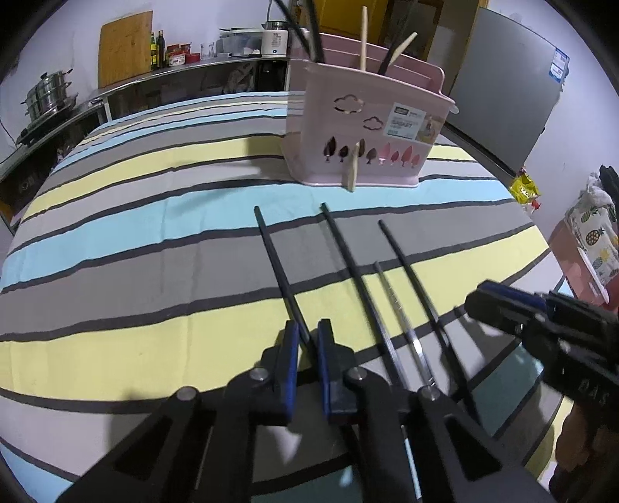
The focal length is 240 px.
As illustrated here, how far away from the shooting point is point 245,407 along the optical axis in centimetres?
6.2

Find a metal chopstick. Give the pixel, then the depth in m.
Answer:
(399, 310), 0.142 m

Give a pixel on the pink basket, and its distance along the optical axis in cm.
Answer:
(359,127), 17.0 cm

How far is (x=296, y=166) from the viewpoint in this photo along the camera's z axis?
0.20 meters

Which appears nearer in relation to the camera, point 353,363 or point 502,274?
point 353,363

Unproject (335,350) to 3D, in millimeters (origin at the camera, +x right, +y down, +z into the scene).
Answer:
(12, 35, 94)

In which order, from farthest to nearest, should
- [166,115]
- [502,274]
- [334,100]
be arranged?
[166,115] → [502,274] → [334,100]

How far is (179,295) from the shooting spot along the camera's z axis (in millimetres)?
127

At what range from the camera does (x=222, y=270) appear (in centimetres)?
14.1

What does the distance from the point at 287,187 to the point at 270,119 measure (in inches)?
6.47

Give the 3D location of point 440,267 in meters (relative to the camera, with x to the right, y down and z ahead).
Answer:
(0.107, 0.001, 0.169)

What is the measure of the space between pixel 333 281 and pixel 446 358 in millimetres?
91

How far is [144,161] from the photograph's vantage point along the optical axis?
19.9 centimetres

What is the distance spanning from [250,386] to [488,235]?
27.2 cm

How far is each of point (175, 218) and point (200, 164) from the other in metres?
0.08

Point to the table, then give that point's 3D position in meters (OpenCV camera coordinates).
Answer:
[116,247], at (-0.142, -0.014, 0.136)

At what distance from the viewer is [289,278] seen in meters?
0.14

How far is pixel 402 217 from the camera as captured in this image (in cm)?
19.6

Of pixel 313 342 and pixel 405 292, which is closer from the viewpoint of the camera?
pixel 313 342

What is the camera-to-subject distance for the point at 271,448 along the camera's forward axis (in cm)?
8.8
